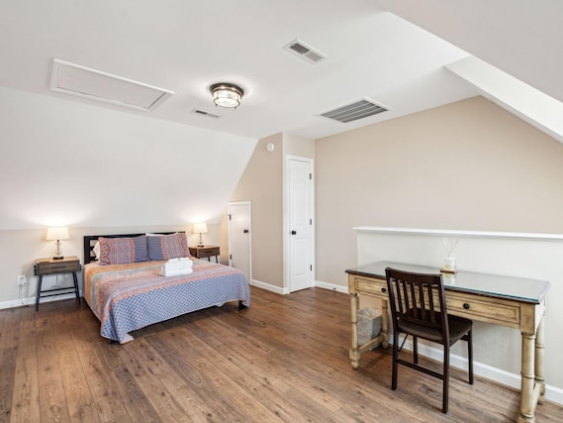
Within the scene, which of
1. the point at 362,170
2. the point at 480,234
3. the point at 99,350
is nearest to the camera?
the point at 480,234

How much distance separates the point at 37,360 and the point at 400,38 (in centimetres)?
407

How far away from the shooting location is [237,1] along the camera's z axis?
178cm

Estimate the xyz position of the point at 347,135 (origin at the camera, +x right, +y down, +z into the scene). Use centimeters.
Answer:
(104, -119, 456)

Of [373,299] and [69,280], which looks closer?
[373,299]

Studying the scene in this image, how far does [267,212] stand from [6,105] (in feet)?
11.0

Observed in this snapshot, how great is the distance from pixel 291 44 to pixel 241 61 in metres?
0.48

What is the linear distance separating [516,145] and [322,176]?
2681mm

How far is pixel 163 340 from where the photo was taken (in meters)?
3.11

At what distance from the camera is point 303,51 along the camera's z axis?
2313 millimetres

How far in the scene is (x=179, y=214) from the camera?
18.6 feet

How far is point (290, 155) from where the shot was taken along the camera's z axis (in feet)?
15.4

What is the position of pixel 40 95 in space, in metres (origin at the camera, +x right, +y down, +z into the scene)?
(-2.52, -1.21, 3.17)

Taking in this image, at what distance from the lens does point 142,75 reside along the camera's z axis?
107 inches

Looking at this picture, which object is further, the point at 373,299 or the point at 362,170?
the point at 362,170

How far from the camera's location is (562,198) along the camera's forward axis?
2.66 m

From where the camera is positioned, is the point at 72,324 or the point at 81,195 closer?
the point at 72,324

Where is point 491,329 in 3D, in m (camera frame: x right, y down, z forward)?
(1.61, 0.90, 2.20)

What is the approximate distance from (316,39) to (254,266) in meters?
3.91

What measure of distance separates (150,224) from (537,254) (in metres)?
5.43

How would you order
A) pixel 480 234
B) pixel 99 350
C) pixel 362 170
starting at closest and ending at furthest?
pixel 480 234
pixel 99 350
pixel 362 170

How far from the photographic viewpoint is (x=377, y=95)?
10.4ft

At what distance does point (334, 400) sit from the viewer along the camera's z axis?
205 cm
